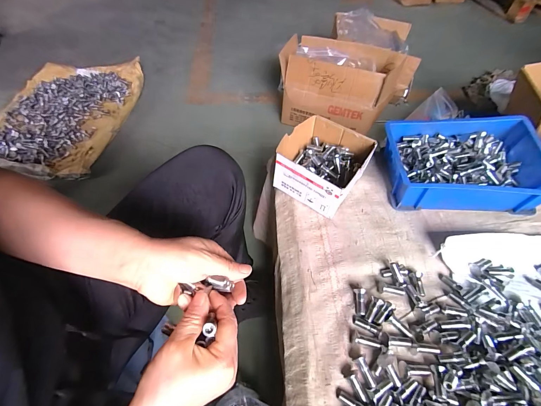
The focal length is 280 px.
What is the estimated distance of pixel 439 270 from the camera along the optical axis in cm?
44.2

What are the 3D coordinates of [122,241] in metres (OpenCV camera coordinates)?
(-0.139, 0.037, 0.259)

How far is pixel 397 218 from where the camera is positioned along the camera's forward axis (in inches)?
19.40

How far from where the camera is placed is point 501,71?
1435 millimetres

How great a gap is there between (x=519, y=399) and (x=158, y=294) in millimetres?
414

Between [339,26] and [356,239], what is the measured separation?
1.215m

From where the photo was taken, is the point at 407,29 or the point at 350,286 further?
the point at 407,29

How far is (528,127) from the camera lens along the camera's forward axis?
0.506 m

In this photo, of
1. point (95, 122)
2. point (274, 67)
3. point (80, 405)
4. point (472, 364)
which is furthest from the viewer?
point (274, 67)

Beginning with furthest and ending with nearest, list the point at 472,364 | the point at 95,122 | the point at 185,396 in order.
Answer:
1. the point at 95,122
2. the point at 472,364
3. the point at 185,396

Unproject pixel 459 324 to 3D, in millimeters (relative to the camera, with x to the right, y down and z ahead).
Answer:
(258, 167, 377)

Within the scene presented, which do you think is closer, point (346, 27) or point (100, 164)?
point (100, 164)

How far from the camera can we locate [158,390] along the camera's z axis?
8.29 inches

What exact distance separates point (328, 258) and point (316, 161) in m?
0.184

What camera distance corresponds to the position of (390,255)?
0.448 m

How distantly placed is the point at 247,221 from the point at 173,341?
2.098 feet

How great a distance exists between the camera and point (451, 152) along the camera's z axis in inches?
20.80

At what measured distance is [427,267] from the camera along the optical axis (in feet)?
1.456

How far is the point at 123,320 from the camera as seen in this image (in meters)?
0.388

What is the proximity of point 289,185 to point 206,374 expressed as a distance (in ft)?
1.098

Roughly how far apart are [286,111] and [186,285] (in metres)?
0.961

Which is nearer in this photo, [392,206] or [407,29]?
[392,206]

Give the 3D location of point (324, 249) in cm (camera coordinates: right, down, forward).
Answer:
(8.9, 7.6, 45.0)
